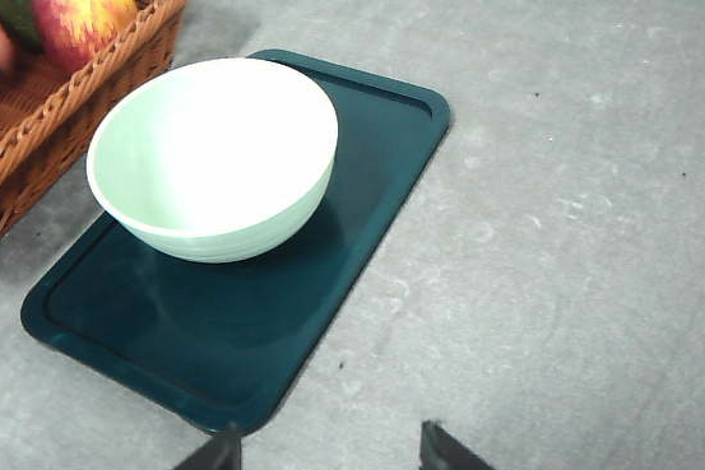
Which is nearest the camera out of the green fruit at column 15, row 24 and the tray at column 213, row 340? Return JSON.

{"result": "tray"}

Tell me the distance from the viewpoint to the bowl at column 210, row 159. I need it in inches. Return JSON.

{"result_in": 13.8}

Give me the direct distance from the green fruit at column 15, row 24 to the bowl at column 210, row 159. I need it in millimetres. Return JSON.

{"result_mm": 191}

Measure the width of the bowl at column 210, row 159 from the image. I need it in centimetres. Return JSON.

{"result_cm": 12.3}

